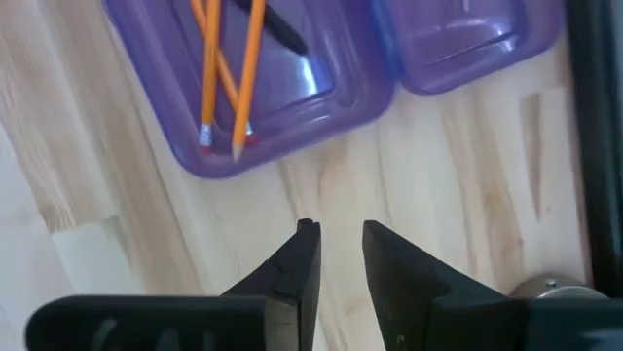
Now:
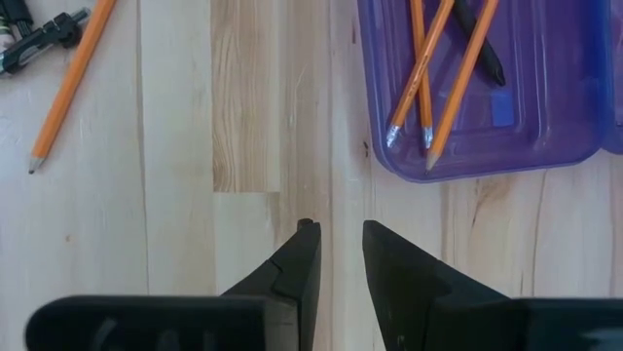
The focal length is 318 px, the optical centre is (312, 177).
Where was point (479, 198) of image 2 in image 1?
[319, 167]
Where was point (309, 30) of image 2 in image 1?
[90, 48]
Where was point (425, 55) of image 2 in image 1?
[209, 42]
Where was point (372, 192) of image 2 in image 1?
[210, 190]
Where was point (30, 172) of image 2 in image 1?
out of view
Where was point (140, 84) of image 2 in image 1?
out of view
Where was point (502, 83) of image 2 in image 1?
[304, 48]
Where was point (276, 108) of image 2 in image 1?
[85, 136]
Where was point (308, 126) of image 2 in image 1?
[123, 144]
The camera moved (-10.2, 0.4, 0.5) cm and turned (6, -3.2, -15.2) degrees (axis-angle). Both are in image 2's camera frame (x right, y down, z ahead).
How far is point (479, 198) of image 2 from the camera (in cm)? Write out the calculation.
Same point in image 1: (319, 167)
Lens distortion: small
Without the rotation = (319, 167) rotated by (-6, 3.2, 15.2) degrees = (335, 205)
Disparity in x = 335 - 479 = -144 px
Pixels from centre = 335 - 312 = 23 px
Depth = (focal length × move right - pixels from centre × move ahead) / disparity = (318 × (-10.2) - 23 × 0.5) / (-144) = (-3243.6 - 11.5) / (-144) = -3255.1 / (-144) = 22.6 cm
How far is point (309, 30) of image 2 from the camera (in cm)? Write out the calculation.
Same point in image 1: (90, 48)
Lens distortion: small
Without the rotation = (90, 48) rotated by (-6, 3.2, 15.2) degrees = (158, 42)
Disparity in x = 158 - 309 = -151 px
Pixels from centre = 158 - 312 = -154 px
Depth = (focal length × move right - pixels from centre × move ahead) / disparity = (318 × (-10.2) - (-154) × 0.5) / (-151) = (-3243.6 - (-77)) / (-151) = -3166.6 / (-151) = 21.0 cm
